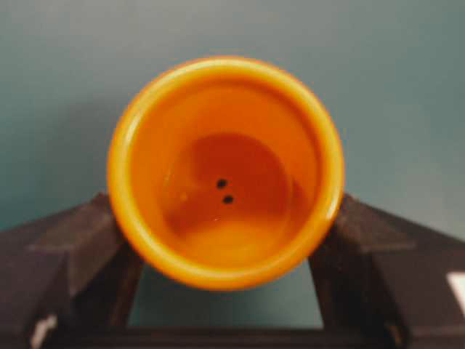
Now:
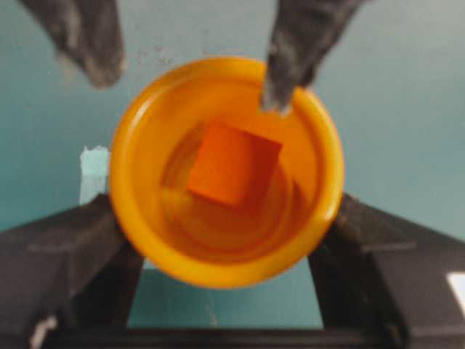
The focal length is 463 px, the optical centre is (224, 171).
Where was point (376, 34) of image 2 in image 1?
out of view
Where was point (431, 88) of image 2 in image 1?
out of view
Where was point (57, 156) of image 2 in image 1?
out of view
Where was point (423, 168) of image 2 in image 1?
out of view
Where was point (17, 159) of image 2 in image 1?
out of view
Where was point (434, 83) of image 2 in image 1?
out of view
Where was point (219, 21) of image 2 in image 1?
out of view
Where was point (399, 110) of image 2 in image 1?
out of view
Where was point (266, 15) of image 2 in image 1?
out of view
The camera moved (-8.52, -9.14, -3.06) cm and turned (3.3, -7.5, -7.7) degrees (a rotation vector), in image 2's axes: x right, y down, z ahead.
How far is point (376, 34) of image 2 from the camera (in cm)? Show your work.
Match in image 1: out of view, so can't triangulate
Estimated depth ≈ 24.9 cm
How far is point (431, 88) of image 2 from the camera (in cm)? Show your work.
Match in image 1: out of view, so can't triangulate
Estimated depth ≈ 24.3 cm
